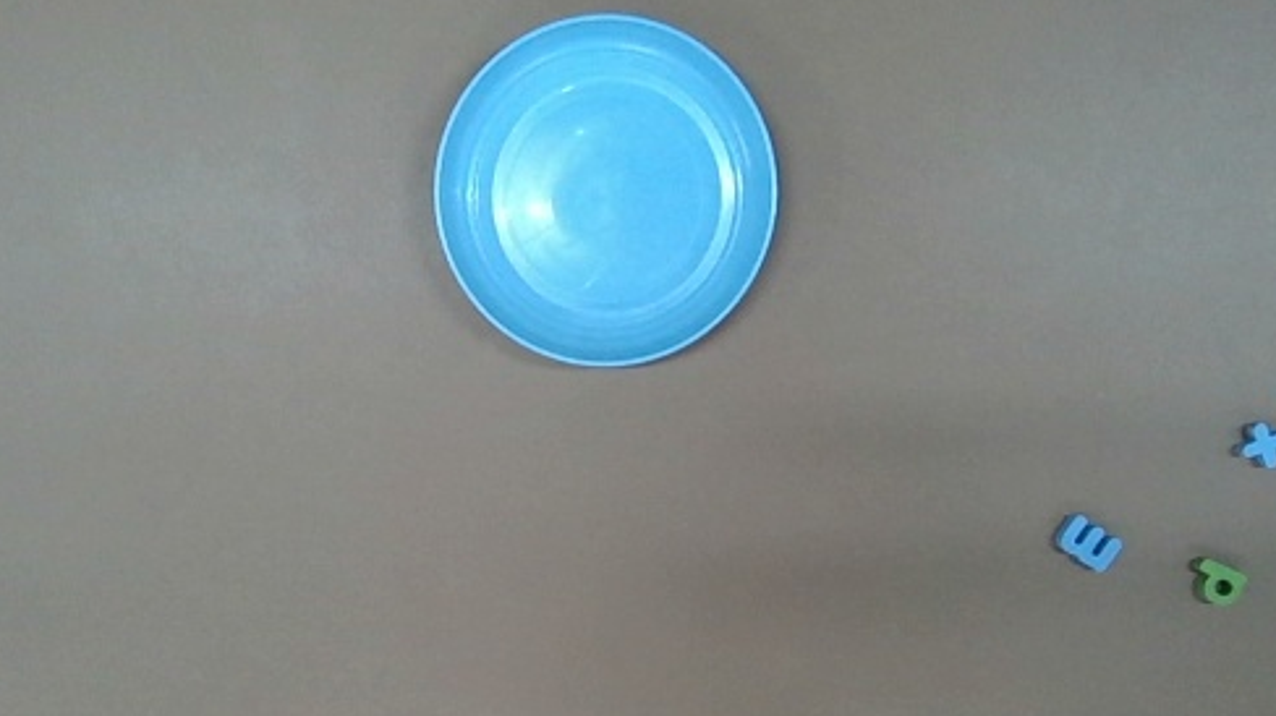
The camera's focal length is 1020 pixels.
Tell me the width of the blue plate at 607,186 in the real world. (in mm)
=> 202mm.
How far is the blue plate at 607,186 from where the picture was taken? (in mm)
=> 609mm.
